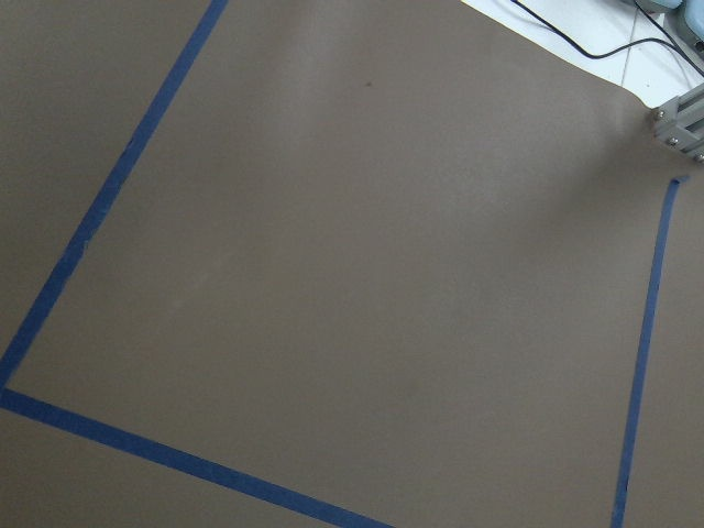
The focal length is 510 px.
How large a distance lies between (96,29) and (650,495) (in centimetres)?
49.8

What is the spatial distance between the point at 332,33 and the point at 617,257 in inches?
11.15

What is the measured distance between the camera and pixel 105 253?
30.0cm

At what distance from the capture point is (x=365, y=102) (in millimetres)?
376

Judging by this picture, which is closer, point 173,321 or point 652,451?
point 173,321

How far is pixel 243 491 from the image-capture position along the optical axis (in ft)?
0.955

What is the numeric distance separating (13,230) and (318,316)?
182 millimetres

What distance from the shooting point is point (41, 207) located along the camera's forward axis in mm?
296

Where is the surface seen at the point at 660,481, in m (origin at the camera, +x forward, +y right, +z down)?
(0.371, 0.225, 0.156)

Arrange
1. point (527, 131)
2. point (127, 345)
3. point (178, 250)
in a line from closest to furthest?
point (127, 345) → point (178, 250) → point (527, 131)

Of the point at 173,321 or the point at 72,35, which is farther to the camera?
the point at 72,35

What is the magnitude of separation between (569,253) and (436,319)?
0.128 meters

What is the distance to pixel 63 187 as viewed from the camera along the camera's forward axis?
30.2 centimetres

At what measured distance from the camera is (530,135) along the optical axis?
0.413 meters

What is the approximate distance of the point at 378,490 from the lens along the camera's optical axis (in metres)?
0.312

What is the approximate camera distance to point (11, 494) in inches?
10.22

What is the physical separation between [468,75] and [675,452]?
1.083 ft

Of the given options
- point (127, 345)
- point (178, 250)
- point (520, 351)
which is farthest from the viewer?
point (520, 351)

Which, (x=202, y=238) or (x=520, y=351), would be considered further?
(x=520, y=351)

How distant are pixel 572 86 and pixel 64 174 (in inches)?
15.67

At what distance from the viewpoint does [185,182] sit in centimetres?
32.4

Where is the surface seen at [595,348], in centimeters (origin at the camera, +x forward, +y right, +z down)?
(38.3, 18.2, 6.1)

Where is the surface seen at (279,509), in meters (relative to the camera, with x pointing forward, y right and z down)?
(0.294, -0.042, 0.140)
